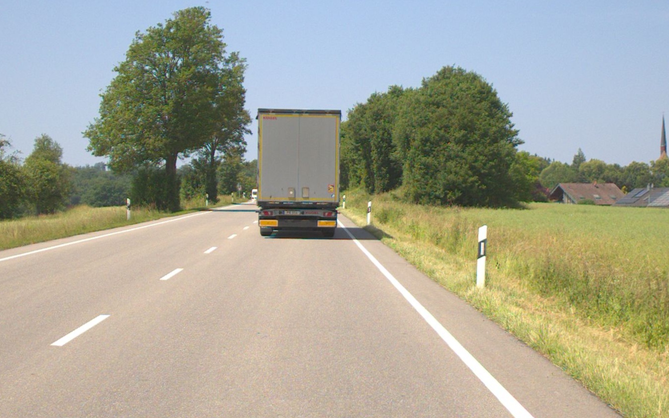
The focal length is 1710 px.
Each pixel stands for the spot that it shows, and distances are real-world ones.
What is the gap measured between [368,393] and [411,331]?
5697mm

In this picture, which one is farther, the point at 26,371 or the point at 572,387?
the point at 26,371

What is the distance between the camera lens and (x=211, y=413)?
1166 centimetres

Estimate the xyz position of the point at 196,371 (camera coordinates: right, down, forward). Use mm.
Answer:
(-1155, 1352, 14323)

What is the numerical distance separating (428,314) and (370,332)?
2984 millimetres

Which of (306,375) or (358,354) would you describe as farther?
(358,354)

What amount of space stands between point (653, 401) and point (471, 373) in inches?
99.3

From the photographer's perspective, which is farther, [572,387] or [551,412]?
[572,387]

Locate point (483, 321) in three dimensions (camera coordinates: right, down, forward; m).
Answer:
(1.73, 1.29, 19.84)

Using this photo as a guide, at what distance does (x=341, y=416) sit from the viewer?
11.6m

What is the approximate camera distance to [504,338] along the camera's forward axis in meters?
17.7

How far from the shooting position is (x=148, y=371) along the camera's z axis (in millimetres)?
14312

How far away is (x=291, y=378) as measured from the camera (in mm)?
13928

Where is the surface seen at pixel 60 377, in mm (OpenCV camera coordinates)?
(-2199, 1350, 13746)

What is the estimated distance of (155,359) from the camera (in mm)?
15221

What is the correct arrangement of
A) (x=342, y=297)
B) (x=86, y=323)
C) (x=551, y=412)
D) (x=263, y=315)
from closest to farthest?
(x=551, y=412) → (x=86, y=323) → (x=263, y=315) → (x=342, y=297)

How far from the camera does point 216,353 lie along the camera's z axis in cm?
1590

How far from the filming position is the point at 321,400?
489 inches

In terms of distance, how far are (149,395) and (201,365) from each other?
7.36ft

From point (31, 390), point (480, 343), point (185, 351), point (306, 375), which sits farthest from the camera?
point (480, 343)

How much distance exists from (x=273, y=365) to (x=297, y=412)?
314cm

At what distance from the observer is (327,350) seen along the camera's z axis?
1613 centimetres

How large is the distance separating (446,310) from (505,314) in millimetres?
1250
